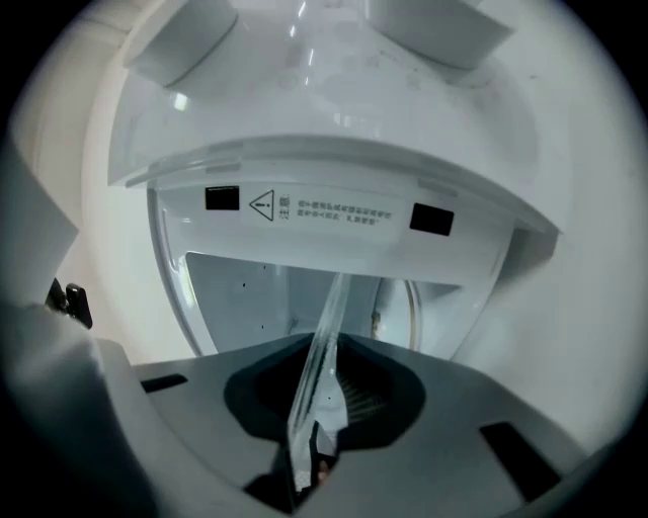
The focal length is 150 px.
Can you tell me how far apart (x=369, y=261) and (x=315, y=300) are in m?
0.313

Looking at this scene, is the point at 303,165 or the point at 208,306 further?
the point at 208,306

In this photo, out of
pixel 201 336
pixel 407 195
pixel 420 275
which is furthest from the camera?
pixel 201 336

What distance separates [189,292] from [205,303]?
17 mm

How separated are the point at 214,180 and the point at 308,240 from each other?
6.6 centimetres

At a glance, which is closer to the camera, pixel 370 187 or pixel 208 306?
pixel 370 187

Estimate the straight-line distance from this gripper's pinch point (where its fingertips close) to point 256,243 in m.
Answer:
0.076

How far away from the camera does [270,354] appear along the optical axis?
0.063m

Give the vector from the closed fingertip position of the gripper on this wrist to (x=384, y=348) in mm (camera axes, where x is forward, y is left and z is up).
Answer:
(-35, -37, 5)

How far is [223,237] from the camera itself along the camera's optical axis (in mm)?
67

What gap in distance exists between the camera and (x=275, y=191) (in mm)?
66

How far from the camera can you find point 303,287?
14.19 inches

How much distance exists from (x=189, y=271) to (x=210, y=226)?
0.043 meters

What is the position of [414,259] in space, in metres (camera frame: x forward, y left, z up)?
(0.064, -0.040, -0.001)

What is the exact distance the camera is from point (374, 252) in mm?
69

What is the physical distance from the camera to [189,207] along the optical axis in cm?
6.3

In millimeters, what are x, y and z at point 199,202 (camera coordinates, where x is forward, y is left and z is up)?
(62, 64, 28)

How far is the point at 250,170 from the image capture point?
6.6 centimetres

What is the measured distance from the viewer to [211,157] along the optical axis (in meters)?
0.063

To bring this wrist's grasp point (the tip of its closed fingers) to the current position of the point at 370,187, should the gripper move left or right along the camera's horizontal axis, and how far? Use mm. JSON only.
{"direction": "right", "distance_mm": 24}

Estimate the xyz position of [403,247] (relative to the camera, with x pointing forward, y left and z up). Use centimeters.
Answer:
(6.2, -3.3, 0.5)

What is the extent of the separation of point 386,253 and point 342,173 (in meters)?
0.042

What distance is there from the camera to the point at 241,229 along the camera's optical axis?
6.5 centimetres

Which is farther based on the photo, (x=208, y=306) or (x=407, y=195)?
(x=208, y=306)

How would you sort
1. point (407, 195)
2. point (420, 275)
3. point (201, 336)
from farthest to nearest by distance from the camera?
point (201, 336), point (420, 275), point (407, 195)
